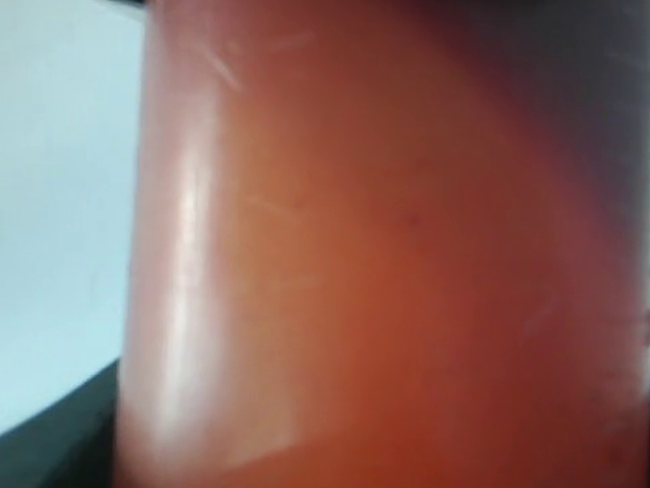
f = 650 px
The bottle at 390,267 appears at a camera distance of 7.1 cm.
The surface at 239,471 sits 7.4 cm from the camera.
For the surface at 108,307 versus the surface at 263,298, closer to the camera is the surface at 263,298.
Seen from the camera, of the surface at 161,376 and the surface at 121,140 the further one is the surface at 121,140.
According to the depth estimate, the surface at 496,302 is 7.2 cm from the camera.
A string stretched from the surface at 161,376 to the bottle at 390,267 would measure 3.1 cm.
